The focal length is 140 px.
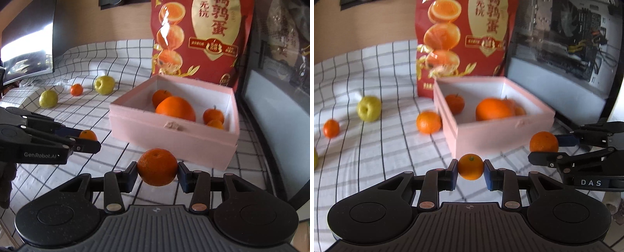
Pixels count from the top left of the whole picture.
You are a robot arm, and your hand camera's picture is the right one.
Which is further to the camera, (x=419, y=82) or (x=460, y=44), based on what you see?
(x=419, y=82)

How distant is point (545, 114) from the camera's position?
0.232 metres

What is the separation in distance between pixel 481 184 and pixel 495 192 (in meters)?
0.022

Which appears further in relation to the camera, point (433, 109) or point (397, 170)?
point (433, 109)

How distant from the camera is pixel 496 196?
176 millimetres

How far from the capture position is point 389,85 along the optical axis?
329 millimetres

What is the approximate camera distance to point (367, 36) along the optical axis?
26.0cm

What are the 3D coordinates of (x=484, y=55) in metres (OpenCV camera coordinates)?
(0.039, -0.184, 0.337)

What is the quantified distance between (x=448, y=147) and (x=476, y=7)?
32.7cm

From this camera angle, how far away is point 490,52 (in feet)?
1.103

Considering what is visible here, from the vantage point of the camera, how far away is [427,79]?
35.3cm

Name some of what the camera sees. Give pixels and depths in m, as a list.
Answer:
- checked white cloth [371,155]: 0.206 m
- small round orange mandarin [470,169]: 0.130 m

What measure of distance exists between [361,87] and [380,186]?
0.332 meters

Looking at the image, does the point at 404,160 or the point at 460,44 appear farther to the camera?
the point at 460,44

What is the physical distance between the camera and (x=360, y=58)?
0.925ft

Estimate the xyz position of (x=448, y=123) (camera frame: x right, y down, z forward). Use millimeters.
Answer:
(-32, -7, 222)

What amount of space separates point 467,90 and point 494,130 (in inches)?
7.54

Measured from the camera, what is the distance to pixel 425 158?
0.218m
